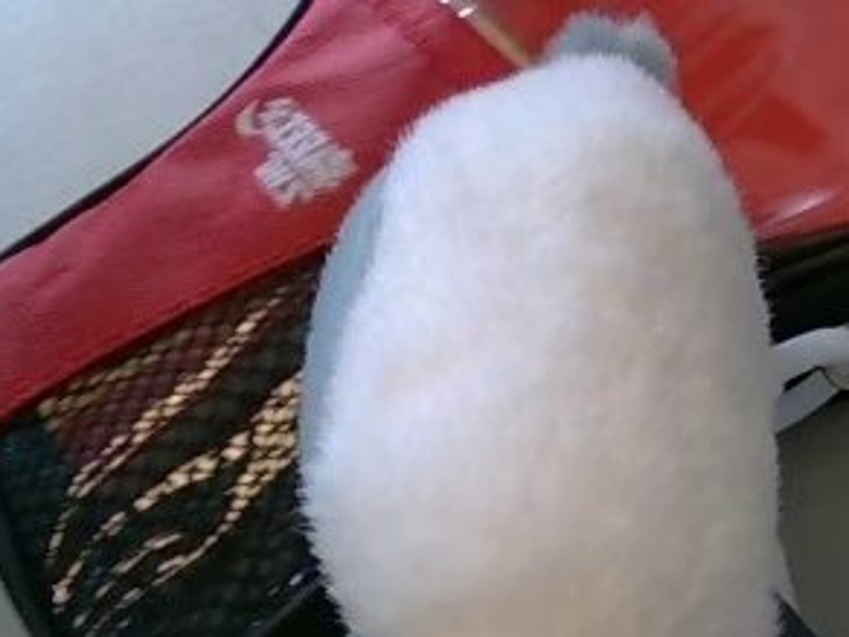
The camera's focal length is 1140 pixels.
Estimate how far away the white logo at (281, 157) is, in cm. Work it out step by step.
Real size ≈ 1.4 cm
Opposite edges: (258, 181), (316, 124)
Apparent size = sqrt((316 - 258)^2 + (181 - 124)^2) = 81 px
Depth = focal length * real size / apparent size = 1140 * 1.4 / 81 = 19.7 cm
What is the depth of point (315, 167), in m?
0.195
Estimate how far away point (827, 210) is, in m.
0.162
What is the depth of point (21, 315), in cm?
20.2
